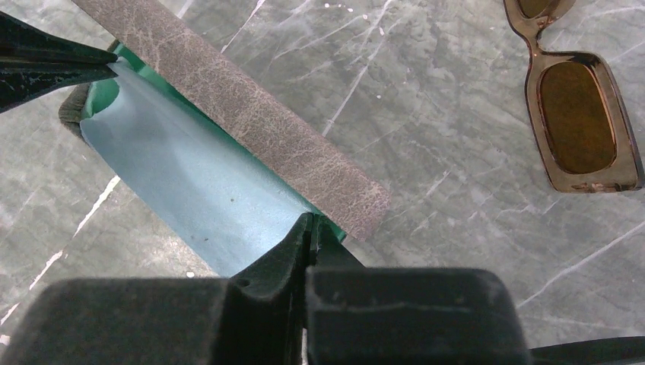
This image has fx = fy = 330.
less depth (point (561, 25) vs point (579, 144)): point (579, 144)
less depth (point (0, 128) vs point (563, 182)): point (563, 182)
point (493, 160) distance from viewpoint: 6.7in
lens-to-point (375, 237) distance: 6.9in
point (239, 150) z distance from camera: 6.8in
